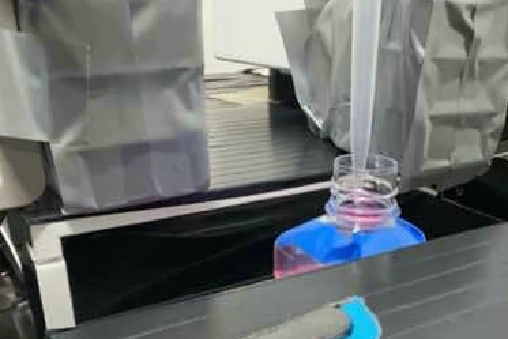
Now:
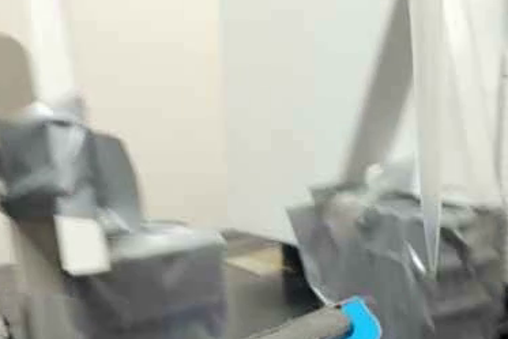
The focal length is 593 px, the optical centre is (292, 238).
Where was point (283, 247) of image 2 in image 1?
[272, 77]
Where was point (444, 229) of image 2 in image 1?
[452, 10]
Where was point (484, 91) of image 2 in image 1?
out of view
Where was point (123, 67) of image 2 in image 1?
out of view
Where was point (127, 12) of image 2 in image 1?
out of view
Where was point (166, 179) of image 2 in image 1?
hidden
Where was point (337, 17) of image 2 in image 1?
out of view
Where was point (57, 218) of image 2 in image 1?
out of view
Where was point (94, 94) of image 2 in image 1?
out of view
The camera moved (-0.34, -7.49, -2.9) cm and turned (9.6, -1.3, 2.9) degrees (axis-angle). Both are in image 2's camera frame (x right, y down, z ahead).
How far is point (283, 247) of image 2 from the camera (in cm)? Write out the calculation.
In image 1: (272, 77)
Lens distortion: small
With the camera's turn undone = (272, 77) rotated by (-9.6, 1.3, -2.9) degrees = (280, 181)
Parallax in y = 181 - 247 = -66 px
Pixels from centre = 181 - 238 = -57 px
Depth = (focal length * move down - pixels from centre * move ahead) / parallax = (593 * (-7.49) - (-57) * (-2.9)) / (-66) = (-4441.57 - 165.3) / (-66) = -4606.87 / (-66) = 69.8 cm
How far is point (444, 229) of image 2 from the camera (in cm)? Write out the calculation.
In image 1: (452, 10)
Lens distortion: small
With the camera's turn undone = (452, 10) rotated by (-9.6, 1.3, -2.9) degrees = (449, 109)
Parallax in y = 109 - 229 = -120 px
Pixels from centre = 109 - 238 = -129 px
Depth = (focal length * move down - pixels from centre * move ahead) / parallax = (593 * (-7.49) - (-129) * (-2.9)) / (-120) = (-4441.57 - 374.1) / (-120) = -4815.67 / (-120) = 40.1 cm
